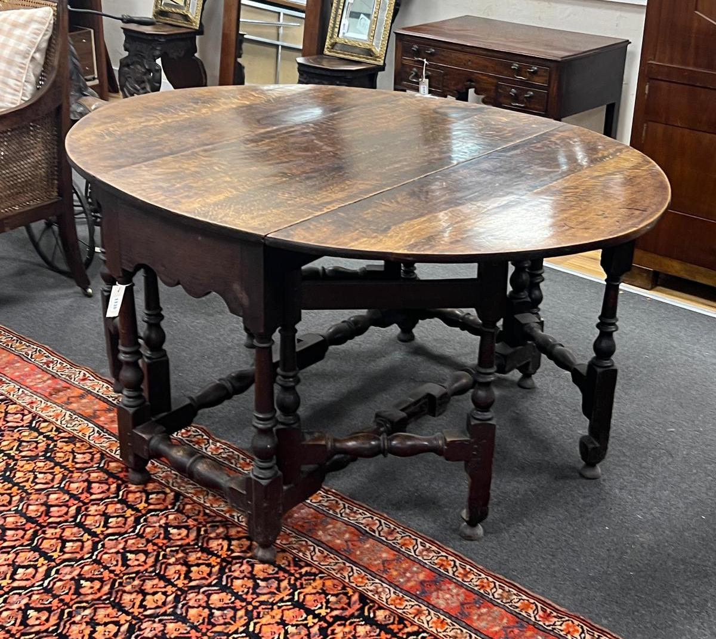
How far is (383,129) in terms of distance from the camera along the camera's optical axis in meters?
2.43

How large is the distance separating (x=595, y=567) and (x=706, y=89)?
1886 mm

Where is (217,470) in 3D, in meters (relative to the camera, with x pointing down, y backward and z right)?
(0.34, -2.11, -0.32)

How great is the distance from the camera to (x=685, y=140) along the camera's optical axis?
3.32 m

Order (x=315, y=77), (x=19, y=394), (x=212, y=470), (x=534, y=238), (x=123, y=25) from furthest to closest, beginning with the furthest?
(x=123, y=25) → (x=315, y=77) → (x=19, y=394) → (x=212, y=470) → (x=534, y=238)

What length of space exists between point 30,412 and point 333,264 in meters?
1.51

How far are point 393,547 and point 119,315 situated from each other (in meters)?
0.83

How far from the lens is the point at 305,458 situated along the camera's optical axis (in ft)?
6.82

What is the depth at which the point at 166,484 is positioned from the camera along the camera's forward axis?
2.31 meters

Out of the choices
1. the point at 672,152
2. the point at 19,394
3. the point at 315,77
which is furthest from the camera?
the point at 315,77

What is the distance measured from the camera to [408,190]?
1.98 m

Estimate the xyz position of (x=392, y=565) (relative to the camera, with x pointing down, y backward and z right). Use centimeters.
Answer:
(53, -203, 7)

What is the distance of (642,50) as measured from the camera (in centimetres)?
334

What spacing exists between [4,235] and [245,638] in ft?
8.68

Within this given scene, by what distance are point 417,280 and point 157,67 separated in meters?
3.55

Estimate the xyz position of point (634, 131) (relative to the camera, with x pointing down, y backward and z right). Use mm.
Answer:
(-696, -3455, 1023)

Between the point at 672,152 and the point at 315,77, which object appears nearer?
the point at 672,152

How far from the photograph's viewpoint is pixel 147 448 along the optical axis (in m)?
2.22

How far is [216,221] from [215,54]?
4.10 m

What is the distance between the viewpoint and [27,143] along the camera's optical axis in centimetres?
311

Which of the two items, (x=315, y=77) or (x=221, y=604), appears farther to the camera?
(x=315, y=77)

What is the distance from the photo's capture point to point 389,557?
2.06 meters

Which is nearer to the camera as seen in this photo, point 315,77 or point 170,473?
point 170,473
